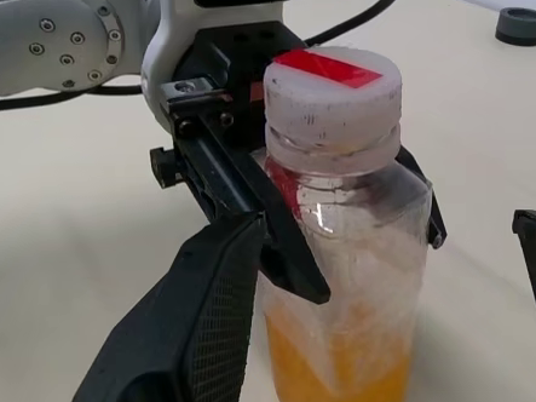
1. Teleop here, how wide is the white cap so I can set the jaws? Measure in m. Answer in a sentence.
The span of the white cap from edge to edge is 0.036 meters.
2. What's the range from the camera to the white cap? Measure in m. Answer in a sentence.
By my estimate, the white cap is 0.118 meters from the camera.
